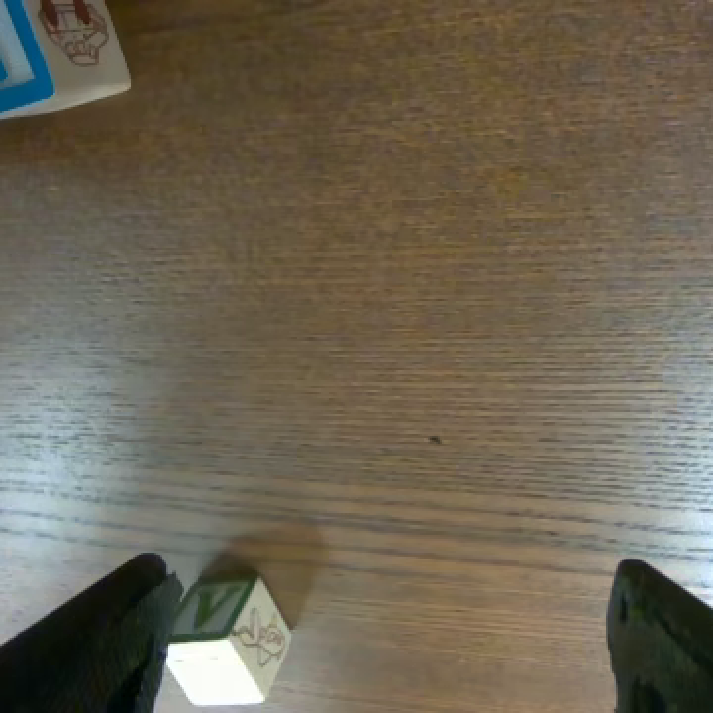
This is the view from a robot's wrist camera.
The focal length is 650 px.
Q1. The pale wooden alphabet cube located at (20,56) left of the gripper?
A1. Yes.

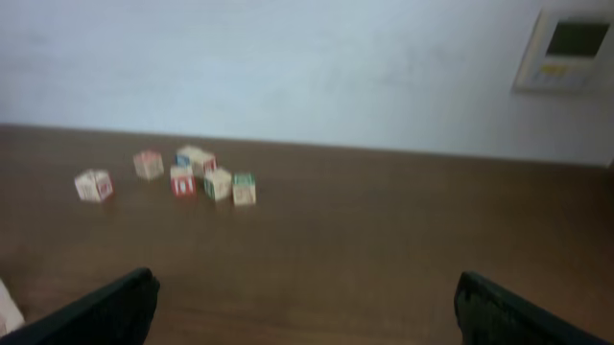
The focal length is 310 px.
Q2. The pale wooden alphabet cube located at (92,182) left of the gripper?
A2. Yes.

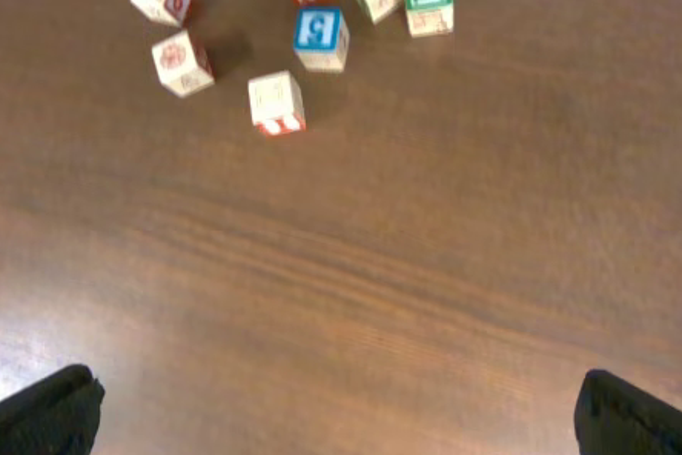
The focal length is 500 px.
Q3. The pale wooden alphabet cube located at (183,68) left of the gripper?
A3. Yes.

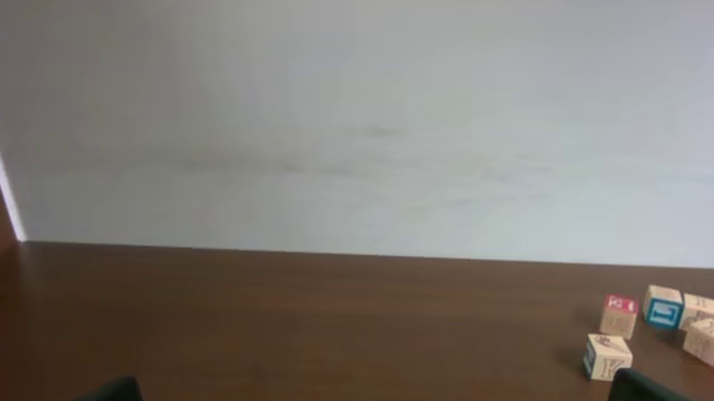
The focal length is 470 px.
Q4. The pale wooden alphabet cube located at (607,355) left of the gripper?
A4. No.

